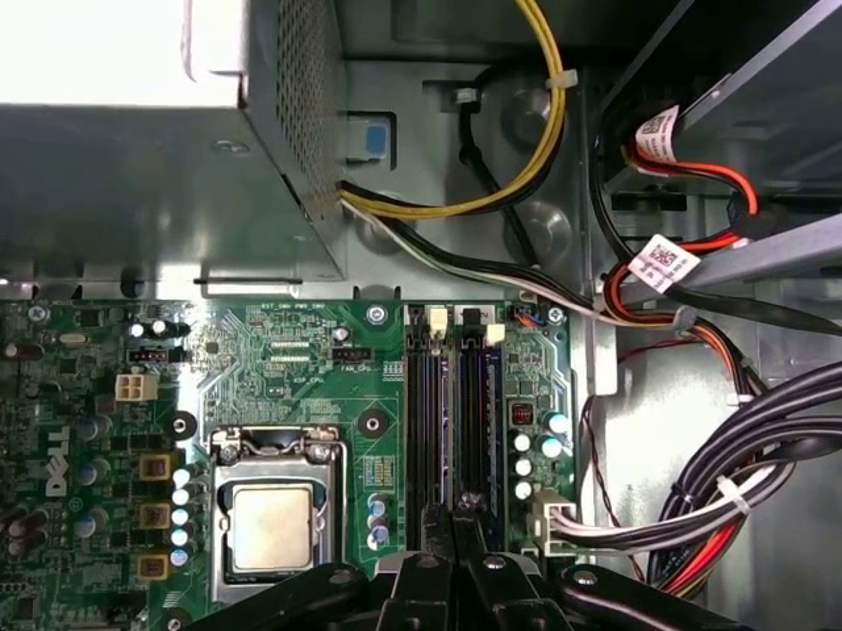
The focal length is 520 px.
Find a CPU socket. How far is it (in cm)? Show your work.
Position in the image: (279, 476)
Opposite edges: (213, 515), (345, 512)
Apparent size = √((345 − 213)² + (515 − 512)²) = 132 px
Actual size ≈ 4.9 cm
Distance = focal length × actual size ÷ apparent size = 520 × 4.9 ÷ 132 = 19.3 cm
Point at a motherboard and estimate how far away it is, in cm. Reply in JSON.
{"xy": [205, 450], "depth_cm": 20.1}
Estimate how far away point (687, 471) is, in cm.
17.0
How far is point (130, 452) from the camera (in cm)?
20.1
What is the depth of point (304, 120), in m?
0.118
